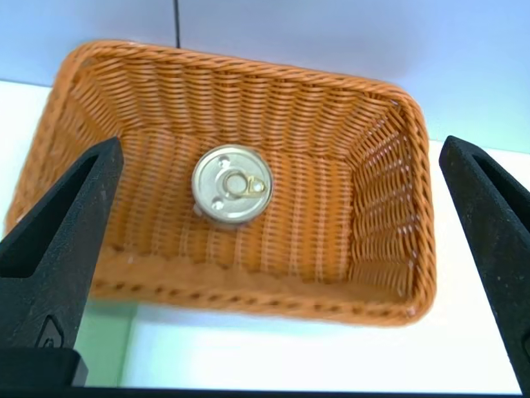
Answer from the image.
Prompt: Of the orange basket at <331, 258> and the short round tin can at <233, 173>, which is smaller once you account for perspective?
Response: short round tin can

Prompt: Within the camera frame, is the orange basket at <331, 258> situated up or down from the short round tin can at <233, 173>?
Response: down

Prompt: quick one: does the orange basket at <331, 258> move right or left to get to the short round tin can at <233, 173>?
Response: left

